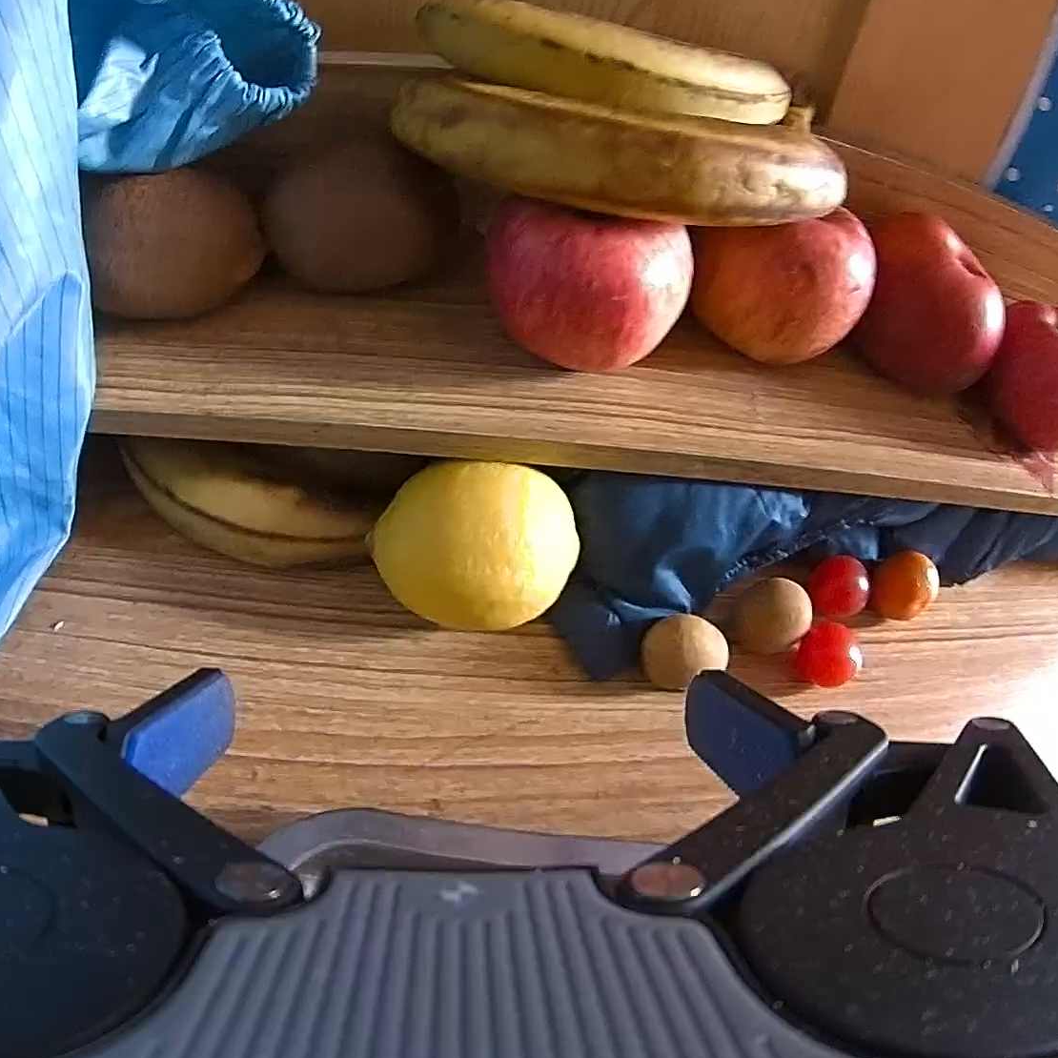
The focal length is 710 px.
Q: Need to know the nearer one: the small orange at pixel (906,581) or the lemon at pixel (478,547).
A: lemon
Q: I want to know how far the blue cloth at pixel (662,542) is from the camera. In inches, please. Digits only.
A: 8.9
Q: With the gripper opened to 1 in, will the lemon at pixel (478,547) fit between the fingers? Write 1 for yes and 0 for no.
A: 0
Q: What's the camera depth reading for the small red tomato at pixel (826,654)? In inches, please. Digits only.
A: 8.9
